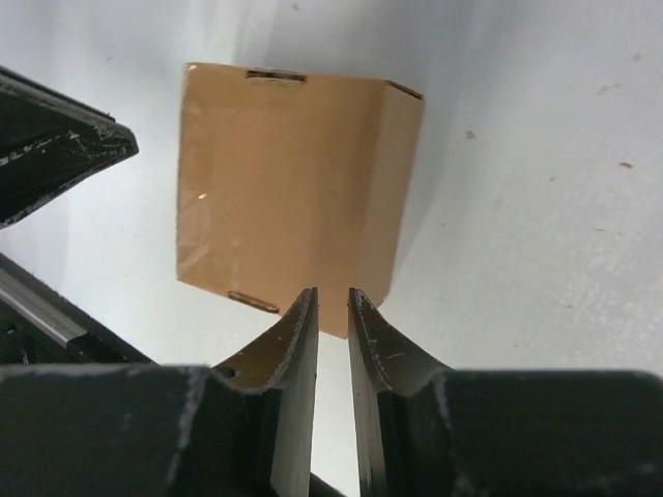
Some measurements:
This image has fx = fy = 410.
distance from camera to the surface at (x=550, y=358): 0.204 meters
the surface at (x=441, y=377) camera depth: 0.034 meters
camera depth of the surface at (x=593, y=192): 0.182 meters
camera-to-surface at (x=528, y=332) distance: 0.206 meters
measured depth of the surface at (x=641, y=149): 0.171 meters
Euclidean distance the surface at (x=593, y=192) to the surface at (x=550, y=358): 0.085 meters
distance camera to the surface at (x=519, y=34): 0.181 meters
